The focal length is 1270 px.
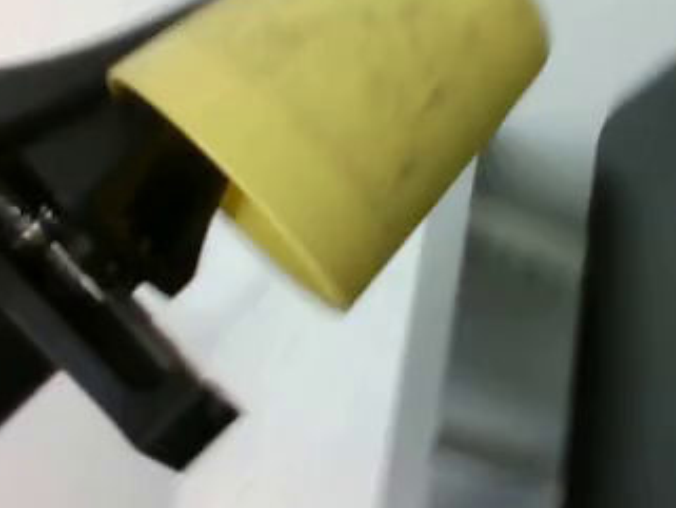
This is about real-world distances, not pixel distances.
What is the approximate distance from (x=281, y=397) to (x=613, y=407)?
424mm

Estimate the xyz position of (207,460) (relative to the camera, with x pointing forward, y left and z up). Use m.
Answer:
(1.308, 0.130, -0.207)

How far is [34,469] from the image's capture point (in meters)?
1.52

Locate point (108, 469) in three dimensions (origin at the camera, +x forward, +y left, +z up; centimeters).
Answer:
(154.9, 26.8, -25.3)

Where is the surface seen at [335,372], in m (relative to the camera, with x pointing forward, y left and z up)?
(1.021, 0.001, -0.094)

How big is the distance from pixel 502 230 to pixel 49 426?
0.69m

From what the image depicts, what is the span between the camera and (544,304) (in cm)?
111.1

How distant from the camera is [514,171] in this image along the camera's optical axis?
1080mm

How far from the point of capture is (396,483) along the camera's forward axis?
864 millimetres

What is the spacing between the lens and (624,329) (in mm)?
791

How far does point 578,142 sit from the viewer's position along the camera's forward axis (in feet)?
3.34

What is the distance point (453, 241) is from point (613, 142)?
15.1cm

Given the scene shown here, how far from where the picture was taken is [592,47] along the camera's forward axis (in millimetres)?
894

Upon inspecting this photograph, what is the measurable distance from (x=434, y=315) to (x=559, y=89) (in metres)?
0.20

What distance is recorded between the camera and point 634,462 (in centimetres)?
73.6

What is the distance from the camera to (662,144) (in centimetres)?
81.5

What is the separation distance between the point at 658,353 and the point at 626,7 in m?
0.24
